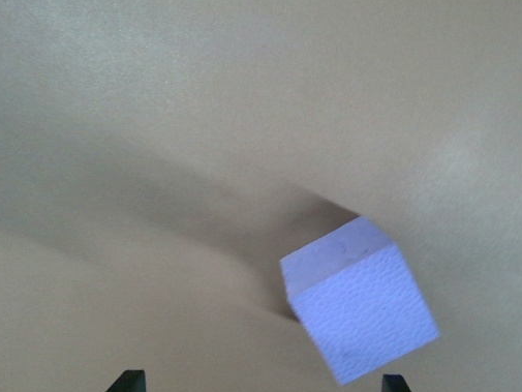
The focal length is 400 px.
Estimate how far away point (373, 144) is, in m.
0.24
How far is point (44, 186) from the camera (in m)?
0.24
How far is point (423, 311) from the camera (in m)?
0.20
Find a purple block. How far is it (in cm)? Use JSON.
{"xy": [354, 295], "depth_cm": 20.1}
